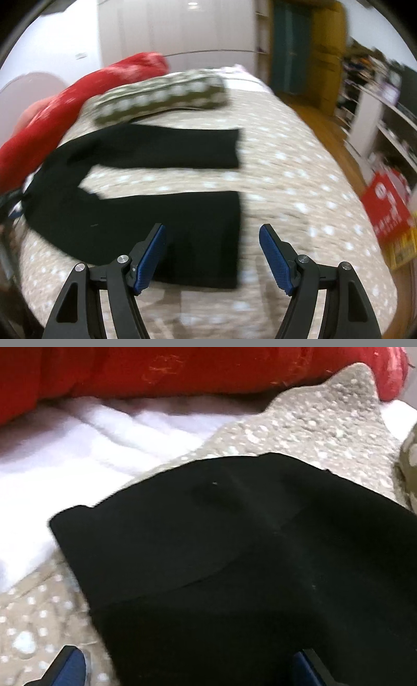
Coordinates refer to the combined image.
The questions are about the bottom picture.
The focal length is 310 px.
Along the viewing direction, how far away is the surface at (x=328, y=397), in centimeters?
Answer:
approximately 38.8 cm
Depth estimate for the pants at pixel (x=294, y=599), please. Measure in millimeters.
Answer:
approximately 125 mm
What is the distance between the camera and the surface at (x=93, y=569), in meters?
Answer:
approximately 0.122 m
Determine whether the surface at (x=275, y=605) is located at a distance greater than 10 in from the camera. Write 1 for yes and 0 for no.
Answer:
0
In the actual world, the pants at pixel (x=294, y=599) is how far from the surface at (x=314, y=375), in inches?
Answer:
approximately 13.5 in
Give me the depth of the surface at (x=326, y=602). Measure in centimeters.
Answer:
approximately 12.7 cm
